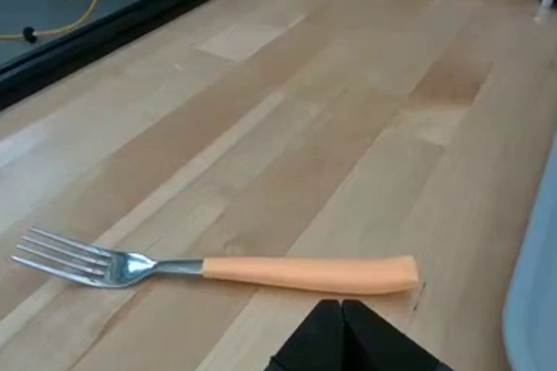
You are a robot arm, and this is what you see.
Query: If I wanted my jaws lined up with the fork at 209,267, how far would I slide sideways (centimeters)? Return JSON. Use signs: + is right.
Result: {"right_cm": -5.1}
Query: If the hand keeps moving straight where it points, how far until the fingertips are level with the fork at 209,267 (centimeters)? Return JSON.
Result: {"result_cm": 13.1}
